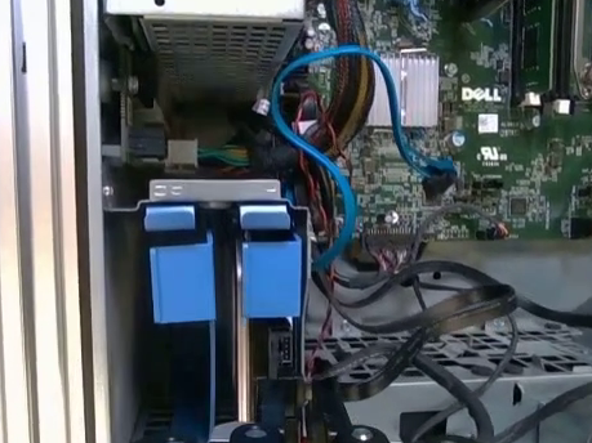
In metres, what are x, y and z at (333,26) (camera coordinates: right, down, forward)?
(0.017, -0.093, 0.249)

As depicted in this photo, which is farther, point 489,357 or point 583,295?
point 583,295

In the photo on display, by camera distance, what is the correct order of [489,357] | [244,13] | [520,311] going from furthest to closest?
[520,311] → [489,357] → [244,13]

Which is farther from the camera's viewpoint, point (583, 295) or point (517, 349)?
point (583, 295)

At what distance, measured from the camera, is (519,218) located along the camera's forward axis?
0.344m

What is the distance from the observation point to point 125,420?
21.1 cm

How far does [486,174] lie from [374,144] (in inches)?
3.04

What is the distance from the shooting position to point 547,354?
29.6 centimetres

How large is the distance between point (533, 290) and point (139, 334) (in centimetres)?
26.7

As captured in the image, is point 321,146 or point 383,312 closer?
point 321,146

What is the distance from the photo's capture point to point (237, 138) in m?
0.298

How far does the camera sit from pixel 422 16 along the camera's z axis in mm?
319

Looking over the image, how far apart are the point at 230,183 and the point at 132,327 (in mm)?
90

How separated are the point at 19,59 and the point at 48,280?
136mm

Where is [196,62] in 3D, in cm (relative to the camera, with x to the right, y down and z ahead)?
(-4.1, -6.5, 20.9)

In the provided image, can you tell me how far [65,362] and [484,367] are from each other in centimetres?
24.6

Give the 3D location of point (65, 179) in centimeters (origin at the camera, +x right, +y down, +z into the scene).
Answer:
(-14.3, -2.6, 30.7)

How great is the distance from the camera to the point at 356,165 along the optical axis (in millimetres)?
320

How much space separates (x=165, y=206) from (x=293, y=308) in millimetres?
56

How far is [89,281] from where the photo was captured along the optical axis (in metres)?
0.153

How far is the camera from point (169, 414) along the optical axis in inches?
10.29

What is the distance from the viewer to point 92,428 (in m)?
0.155

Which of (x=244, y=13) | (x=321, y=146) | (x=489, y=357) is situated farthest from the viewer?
(x=489, y=357)
